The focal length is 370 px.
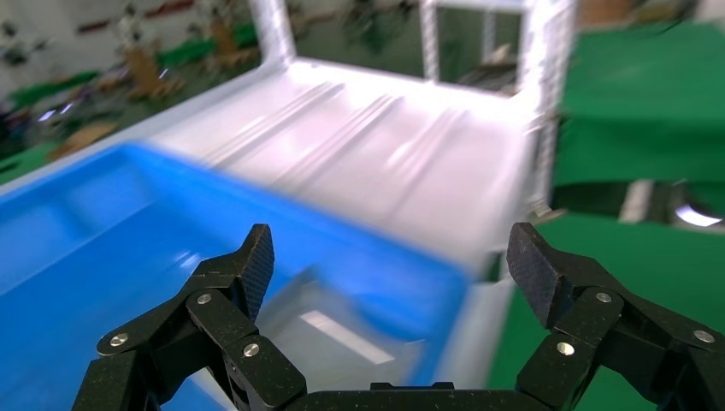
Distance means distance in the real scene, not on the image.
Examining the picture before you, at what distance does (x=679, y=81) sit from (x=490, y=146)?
3.086ft

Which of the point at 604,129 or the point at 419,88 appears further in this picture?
the point at 604,129

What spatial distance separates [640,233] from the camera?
637 mm

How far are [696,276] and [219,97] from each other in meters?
0.90

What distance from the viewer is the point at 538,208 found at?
738 millimetres

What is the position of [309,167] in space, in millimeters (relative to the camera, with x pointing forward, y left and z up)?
(577, 84, 66)

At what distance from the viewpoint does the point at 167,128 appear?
69.6cm

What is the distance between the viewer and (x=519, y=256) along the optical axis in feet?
0.48

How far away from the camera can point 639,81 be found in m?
1.11

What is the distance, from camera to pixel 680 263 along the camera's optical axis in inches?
22.65

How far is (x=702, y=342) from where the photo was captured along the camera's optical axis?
89mm

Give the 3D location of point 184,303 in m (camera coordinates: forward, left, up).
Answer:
(0.107, 0.052, -0.027)

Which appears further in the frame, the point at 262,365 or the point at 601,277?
the point at 601,277

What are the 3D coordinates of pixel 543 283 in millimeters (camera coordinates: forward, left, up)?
(127, -62, -25)

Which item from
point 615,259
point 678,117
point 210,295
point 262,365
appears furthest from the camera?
point 678,117

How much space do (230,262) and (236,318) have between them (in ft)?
0.10

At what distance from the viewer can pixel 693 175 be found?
39.66 inches

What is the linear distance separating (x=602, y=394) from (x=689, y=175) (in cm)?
89.0

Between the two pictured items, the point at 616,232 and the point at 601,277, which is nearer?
the point at 601,277

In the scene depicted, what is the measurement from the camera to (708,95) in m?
0.99

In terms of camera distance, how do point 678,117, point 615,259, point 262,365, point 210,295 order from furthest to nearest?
point 678,117
point 615,259
point 210,295
point 262,365

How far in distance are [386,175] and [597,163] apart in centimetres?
86.5

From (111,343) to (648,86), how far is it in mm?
1388
